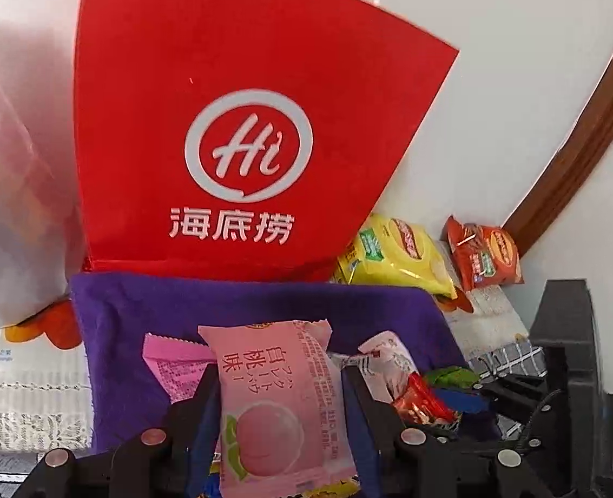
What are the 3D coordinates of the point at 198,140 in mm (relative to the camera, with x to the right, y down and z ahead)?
(-65, -69, 191)

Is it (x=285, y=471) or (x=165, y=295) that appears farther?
(x=165, y=295)

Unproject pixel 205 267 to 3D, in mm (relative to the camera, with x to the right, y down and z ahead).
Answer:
(-83, 14, 266)

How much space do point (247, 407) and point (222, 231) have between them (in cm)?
17.1

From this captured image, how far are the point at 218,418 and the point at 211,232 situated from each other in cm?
17.4

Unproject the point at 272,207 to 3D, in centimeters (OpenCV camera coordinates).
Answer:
(-2.5, -3.1, 24.7)

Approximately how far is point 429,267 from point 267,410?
35.6cm

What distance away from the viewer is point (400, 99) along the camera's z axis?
205mm

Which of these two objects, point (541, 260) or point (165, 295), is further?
point (541, 260)

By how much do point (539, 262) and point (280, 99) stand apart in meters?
0.624

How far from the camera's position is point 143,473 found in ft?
0.174

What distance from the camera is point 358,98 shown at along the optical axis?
0.199 metres

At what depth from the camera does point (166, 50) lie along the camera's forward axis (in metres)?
0.142

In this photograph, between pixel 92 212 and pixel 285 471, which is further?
pixel 92 212

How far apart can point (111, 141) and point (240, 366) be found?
0.506 ft

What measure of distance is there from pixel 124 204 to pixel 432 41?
0.232 meters

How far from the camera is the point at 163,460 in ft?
0.202

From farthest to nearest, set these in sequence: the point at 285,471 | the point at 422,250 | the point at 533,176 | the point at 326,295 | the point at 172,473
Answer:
the point at 533,176, the point at 422,250, the point at 326,295, the point at 285,471, the point at 172,473

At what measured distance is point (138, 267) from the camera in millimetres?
243

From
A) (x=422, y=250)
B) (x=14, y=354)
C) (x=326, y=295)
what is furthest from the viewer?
(x=422, y=250)

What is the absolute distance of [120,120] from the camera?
16.1 cm

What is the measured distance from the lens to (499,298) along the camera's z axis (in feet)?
1.652

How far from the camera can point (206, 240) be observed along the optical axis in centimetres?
25.0
